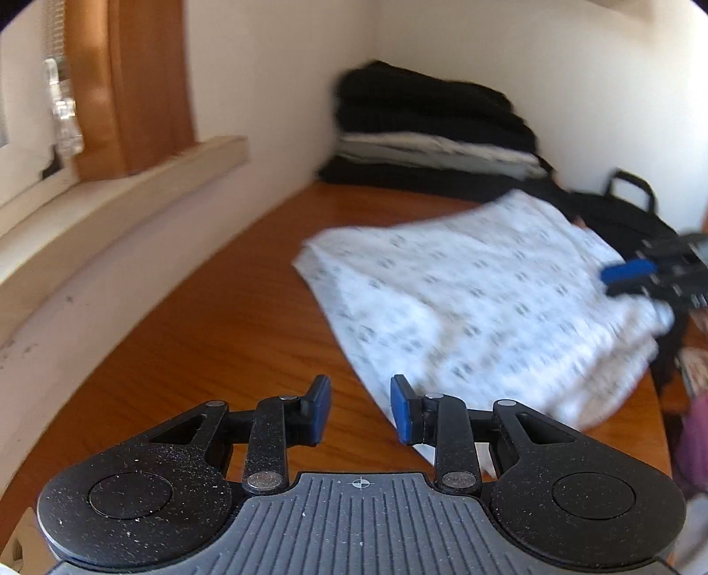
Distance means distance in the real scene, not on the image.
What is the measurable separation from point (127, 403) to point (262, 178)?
0.288 m

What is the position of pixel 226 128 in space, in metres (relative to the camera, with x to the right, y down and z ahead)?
(-0.136, -0.173, 0.281)

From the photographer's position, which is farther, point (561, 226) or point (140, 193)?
point (561, 226)

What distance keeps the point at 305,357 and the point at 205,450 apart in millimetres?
146

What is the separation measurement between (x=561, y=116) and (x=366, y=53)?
1.410 feet

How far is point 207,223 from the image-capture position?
11.62 inches

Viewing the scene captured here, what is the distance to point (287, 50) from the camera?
0.322 metres

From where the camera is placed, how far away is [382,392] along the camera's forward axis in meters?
0.178

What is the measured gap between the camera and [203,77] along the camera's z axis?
0.742 feet

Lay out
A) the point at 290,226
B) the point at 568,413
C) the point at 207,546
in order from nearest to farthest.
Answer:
1. the point at 207,546
2. the point at 568,413
3. the point at 290,226

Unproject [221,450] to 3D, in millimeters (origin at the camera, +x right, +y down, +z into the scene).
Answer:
(-37, 39, 76)

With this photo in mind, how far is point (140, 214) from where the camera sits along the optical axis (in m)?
0.179

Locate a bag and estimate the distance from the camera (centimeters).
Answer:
(620, 217), 56.0 centimeters

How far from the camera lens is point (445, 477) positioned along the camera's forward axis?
60mm

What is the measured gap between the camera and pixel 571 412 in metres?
0.159

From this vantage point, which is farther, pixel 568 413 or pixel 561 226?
pixel 561 226

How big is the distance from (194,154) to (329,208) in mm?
204

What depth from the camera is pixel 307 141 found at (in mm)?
434
